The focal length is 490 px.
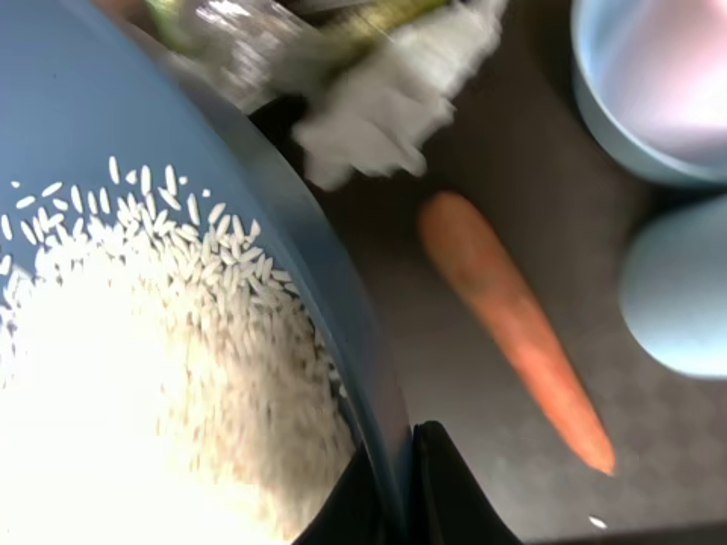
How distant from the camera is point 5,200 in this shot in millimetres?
130

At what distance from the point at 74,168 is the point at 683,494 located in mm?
251

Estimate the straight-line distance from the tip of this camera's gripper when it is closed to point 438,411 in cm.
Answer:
13.0

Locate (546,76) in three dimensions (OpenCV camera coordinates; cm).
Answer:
(8.7, -9.4, 22.9)

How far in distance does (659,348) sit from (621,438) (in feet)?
0.143

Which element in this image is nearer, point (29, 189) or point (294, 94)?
point (29, 189)

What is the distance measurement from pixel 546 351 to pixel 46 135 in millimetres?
179

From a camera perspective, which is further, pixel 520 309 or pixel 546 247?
pixel 546 247

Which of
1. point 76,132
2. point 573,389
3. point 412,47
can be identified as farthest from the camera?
point 412,47

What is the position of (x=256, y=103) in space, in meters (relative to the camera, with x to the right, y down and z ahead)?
(-0.049, -0.079, 0.233)

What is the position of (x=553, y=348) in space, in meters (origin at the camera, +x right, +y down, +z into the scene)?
(0.079, 0.032, 0.198)

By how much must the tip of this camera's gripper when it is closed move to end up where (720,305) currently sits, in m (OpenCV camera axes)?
(0.106, -0.024, 0.050)

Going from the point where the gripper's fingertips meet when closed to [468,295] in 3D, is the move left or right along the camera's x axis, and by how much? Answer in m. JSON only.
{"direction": "right", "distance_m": 0.038}

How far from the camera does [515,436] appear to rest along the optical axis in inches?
8.39

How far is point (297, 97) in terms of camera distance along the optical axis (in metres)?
0.233

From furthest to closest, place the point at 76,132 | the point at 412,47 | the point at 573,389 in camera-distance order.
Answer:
the point at 412,47
the point at 573,389
the point at 76,132

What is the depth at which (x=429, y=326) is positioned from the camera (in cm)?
22.4

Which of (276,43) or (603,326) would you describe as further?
(276,43)

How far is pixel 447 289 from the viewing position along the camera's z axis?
22.4cm

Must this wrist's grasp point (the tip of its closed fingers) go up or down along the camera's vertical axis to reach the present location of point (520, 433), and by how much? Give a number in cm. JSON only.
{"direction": "down", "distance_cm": 3.8}

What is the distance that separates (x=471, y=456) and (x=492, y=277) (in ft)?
0.267

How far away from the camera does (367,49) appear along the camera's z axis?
0.218 meters

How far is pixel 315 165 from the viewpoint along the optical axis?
228mm

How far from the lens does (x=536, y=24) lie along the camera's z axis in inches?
9.15

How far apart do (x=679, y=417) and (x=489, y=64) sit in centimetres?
18.4

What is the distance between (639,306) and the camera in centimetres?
19.6

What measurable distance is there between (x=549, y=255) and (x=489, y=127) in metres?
0.067
